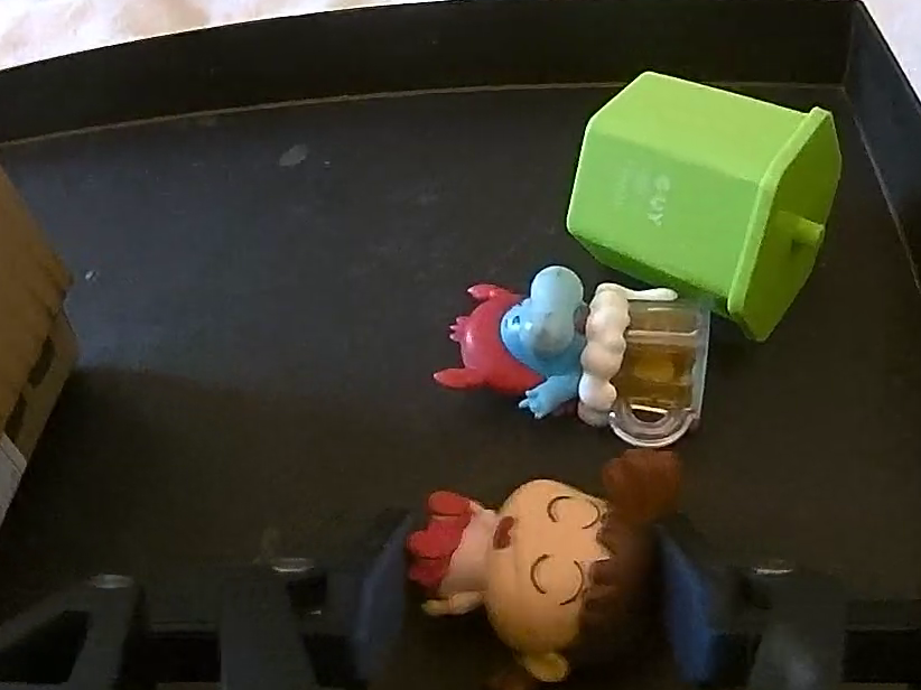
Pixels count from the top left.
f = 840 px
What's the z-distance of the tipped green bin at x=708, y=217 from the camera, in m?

0.176 m

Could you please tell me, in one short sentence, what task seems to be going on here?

A gripper seems to be picking up or placing a small toy on a dark tray-like surface.

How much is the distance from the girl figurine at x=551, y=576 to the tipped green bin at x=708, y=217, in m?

0.090 m

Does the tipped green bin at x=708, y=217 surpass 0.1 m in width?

nope

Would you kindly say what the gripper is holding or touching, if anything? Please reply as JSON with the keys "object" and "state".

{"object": "toy figurine with brown hair and closed eyes", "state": "between the jaws, contact not certain"}

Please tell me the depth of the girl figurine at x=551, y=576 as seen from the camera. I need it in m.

0.120 m

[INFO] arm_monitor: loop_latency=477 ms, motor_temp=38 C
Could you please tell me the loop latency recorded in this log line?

The recorded loop latency is 477 ms.

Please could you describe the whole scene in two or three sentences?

A dark surface with raised edges holds several colourful toys, including a green container on its side, a blue and red figure next to a toy mug of amber drink, and a figurine with brown hair and closed eyes. The jaws of a black gripper reach in from the bottom, on either side of the brown-haired figurine. Part of a brown cardboard-like object is visible at the left edge.

